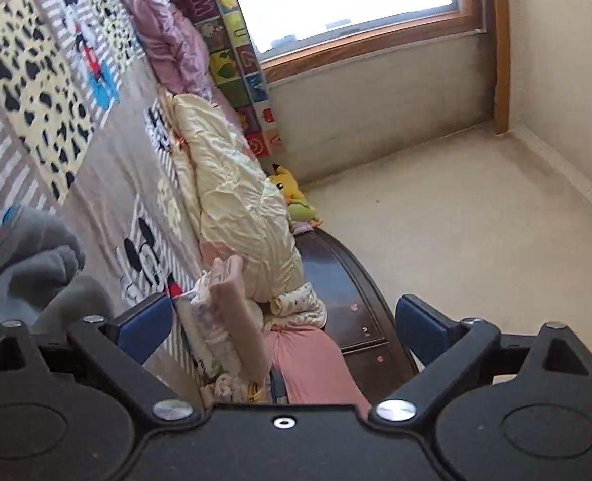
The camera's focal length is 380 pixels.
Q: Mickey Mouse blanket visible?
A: yes
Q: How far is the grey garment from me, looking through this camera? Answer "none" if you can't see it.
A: Roughly 0.31 m.
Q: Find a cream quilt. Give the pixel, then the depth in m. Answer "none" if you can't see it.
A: (237, 210), 1.21 m
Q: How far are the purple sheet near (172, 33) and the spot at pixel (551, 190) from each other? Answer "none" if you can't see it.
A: Around 2.09 m, point to point.
